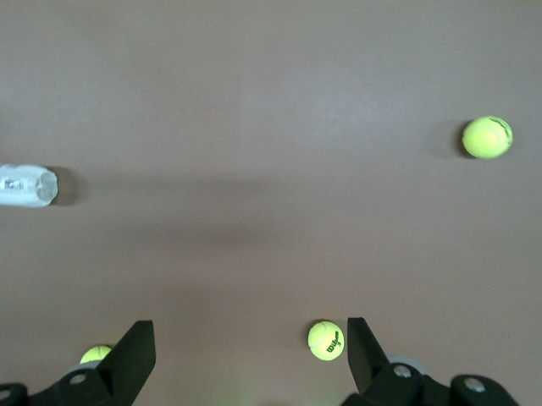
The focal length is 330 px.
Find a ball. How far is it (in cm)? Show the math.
Position in the image: (486, 139)
Edge pixels: (487, 117), (487, 158)
Size in the image = 158 - 117 = 41 px
Actual size ~ 6.6 cm
Distance from the camera = focal length * actual size / size in the image = 330 * 6.6 / 41 = 53.1 cm
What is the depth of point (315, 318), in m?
0.648
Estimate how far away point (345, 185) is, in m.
0.589
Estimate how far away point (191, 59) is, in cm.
55.9
